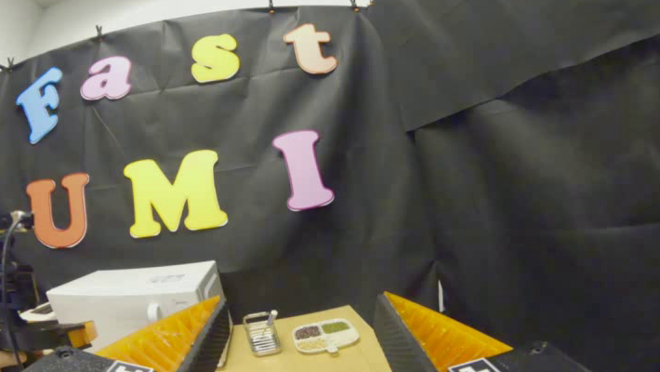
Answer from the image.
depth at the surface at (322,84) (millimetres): 1127
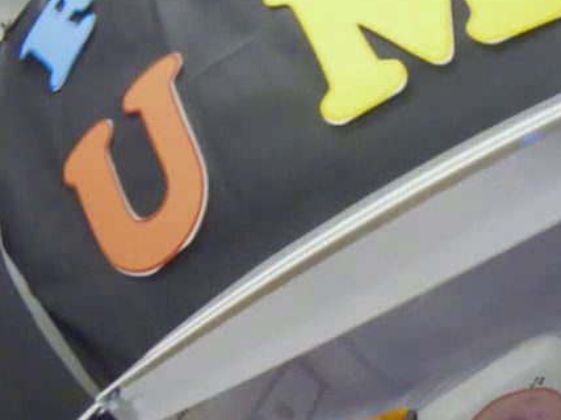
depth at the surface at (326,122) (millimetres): 518
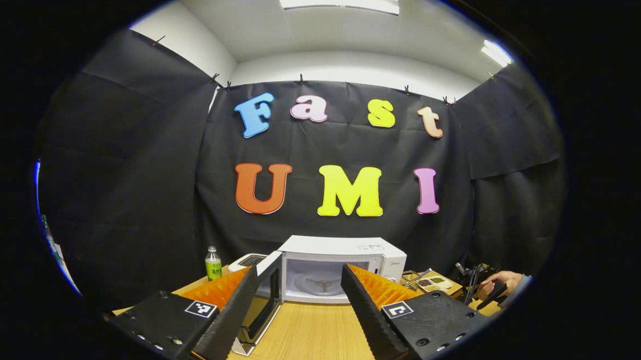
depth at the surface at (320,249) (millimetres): 504
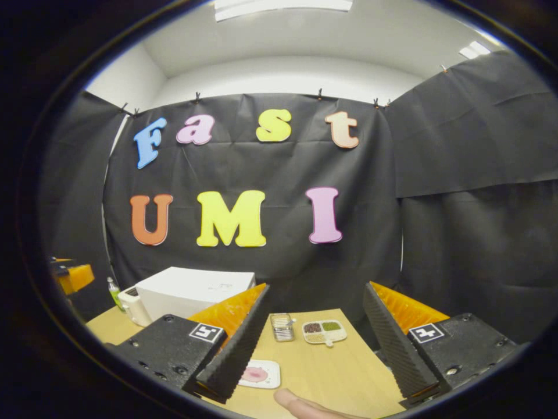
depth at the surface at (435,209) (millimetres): 623
